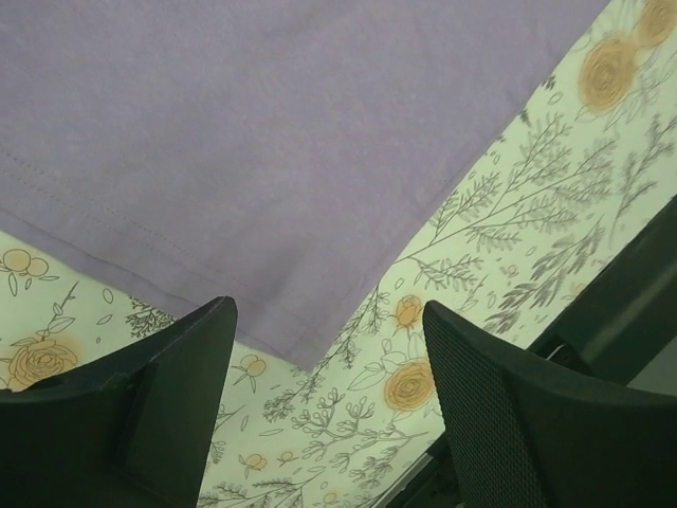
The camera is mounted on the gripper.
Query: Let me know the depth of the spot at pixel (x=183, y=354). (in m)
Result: 0.098
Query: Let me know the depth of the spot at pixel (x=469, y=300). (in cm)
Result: 25.7
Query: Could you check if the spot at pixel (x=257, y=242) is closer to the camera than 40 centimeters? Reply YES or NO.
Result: YES
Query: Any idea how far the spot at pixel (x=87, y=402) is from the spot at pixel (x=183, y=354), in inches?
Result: 1.5
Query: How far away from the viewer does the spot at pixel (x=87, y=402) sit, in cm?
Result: 6.0
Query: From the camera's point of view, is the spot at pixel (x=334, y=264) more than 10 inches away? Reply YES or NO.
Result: NO
